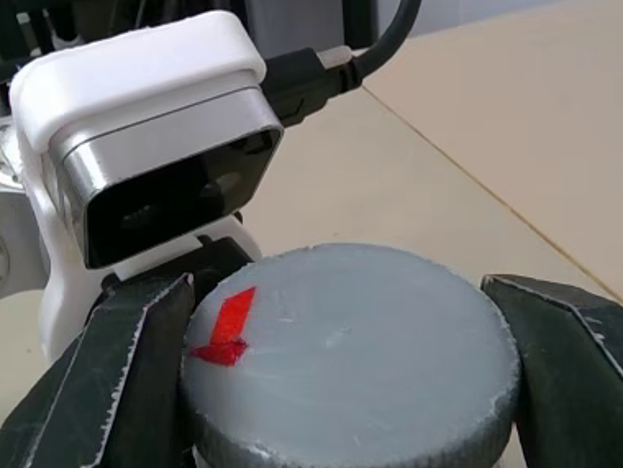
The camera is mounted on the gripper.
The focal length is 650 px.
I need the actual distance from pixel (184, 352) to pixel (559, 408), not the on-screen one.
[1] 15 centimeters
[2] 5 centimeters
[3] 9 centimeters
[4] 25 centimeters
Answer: 2
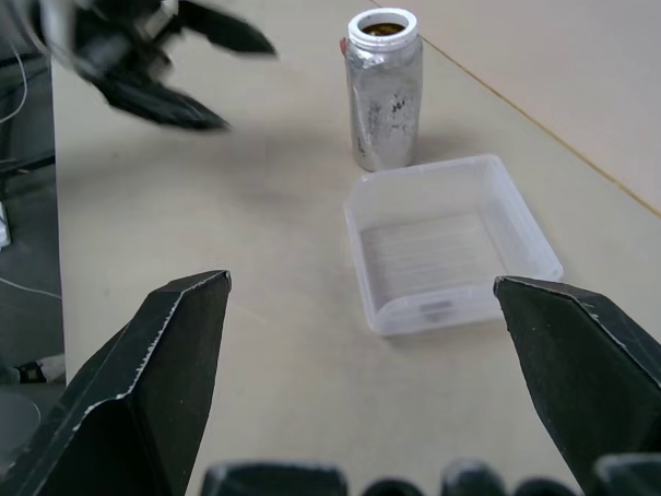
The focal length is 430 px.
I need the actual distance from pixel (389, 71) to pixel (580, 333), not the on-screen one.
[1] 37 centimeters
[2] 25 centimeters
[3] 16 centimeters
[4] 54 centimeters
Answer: 2
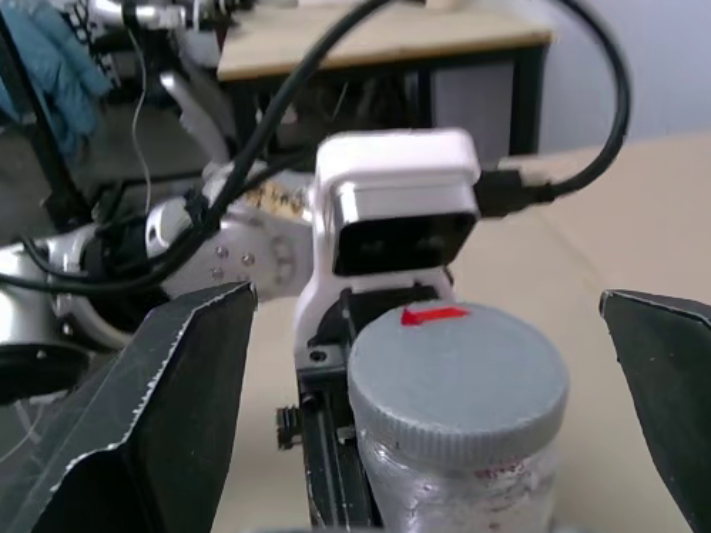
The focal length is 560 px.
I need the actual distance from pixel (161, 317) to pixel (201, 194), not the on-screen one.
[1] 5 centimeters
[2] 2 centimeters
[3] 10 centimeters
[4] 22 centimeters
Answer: 4
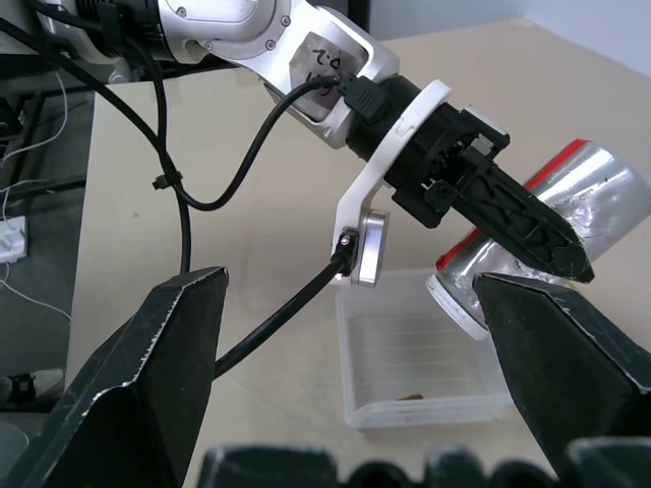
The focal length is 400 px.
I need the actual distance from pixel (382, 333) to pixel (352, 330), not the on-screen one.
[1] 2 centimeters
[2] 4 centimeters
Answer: 1
